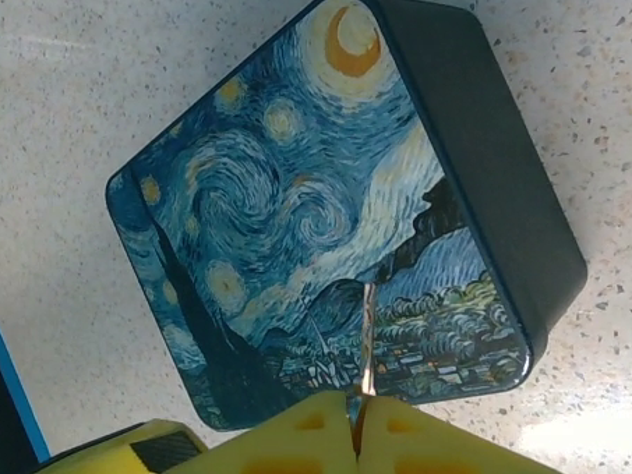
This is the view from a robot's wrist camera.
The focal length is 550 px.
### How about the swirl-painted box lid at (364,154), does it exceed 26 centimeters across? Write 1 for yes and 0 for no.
0

